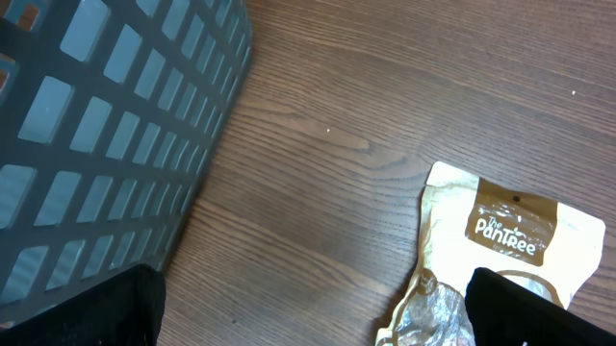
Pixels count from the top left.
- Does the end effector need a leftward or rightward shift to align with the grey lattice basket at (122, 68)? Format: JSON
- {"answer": "left"}
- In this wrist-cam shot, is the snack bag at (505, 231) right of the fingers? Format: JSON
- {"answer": true}
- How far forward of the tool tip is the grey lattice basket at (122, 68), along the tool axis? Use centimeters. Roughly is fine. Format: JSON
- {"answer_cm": 9}
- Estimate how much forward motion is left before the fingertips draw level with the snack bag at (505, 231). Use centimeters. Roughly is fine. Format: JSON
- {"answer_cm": 15}
